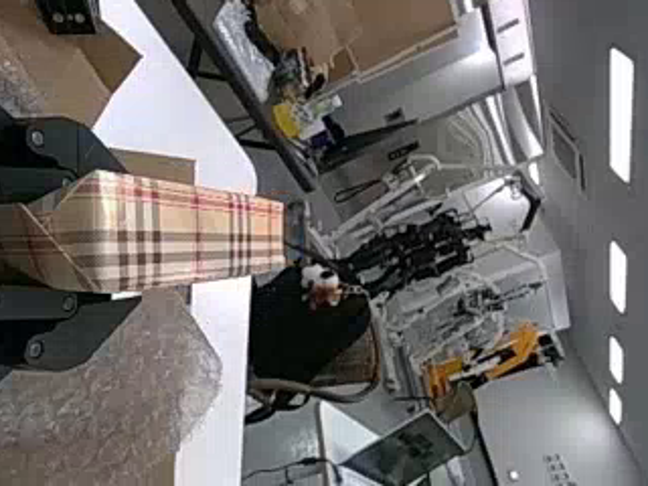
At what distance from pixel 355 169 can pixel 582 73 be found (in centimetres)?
229.2

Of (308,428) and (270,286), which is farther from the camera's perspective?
(308,428)

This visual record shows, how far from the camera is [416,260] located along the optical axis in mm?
3209

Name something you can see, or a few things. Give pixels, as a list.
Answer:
- plaid box (177, 235)

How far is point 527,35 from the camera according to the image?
12.656 ft

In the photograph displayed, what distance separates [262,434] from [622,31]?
3.601 metres

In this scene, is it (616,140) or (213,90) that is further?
(616,140)

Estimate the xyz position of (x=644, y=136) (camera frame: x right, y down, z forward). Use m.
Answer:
(2.479, -0.823, 3.394)

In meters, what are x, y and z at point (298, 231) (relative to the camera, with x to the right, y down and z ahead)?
(-0.193, -0.085, 3.351)

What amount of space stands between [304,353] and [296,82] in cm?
93.0

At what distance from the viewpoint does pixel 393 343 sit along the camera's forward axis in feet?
15.561

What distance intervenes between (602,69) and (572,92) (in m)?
0.737

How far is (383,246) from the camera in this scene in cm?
301.7

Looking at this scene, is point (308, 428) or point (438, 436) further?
point (308, 428)

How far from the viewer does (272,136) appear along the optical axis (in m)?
1.370

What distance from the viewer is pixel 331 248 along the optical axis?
3.708 meters

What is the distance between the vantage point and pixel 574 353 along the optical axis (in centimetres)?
870.2

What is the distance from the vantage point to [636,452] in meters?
7.526
